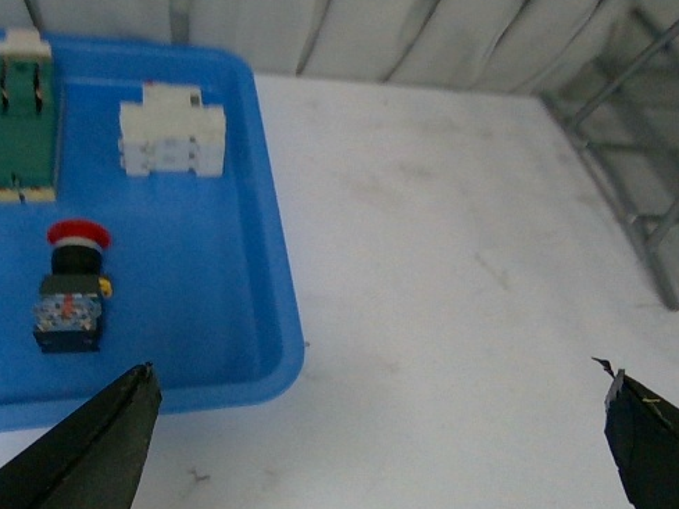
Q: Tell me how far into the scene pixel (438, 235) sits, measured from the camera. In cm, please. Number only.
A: 45.8
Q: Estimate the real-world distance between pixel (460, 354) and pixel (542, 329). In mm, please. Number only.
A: 79
